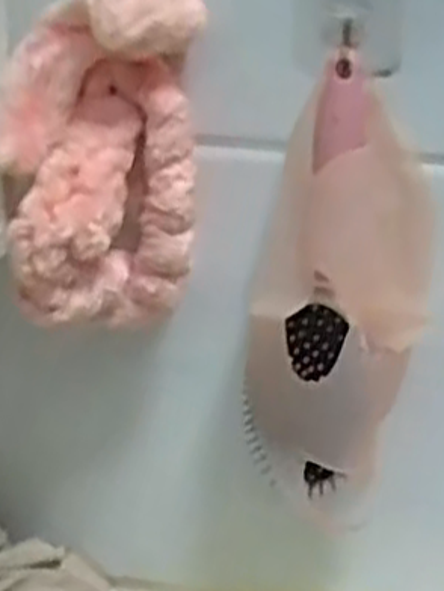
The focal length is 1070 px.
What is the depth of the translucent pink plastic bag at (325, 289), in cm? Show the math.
Edge pixels: (352, 49), (337, 529)
Physical size ~ 25.8 cm
Size in the image = sqrt((352 - 337)**2 + (529 - 49)**2) = 480 px
Depth = focal length * physical size / size in the image = 1070 * 25.8 / 480 = 57.5 cm
